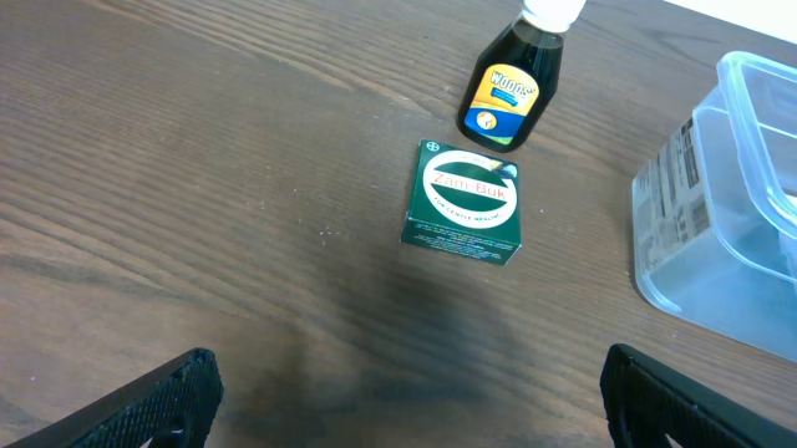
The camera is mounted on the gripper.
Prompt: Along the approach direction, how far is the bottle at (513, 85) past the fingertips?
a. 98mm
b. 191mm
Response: b

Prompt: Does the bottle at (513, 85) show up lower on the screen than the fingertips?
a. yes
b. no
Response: b

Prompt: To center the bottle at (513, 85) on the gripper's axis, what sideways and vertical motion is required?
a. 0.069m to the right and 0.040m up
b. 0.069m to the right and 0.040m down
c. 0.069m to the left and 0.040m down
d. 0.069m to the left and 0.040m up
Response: a

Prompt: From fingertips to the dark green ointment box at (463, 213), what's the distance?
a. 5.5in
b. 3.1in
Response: a

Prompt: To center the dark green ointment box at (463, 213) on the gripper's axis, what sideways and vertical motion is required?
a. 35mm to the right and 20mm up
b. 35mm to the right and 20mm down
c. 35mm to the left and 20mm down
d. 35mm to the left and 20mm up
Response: b

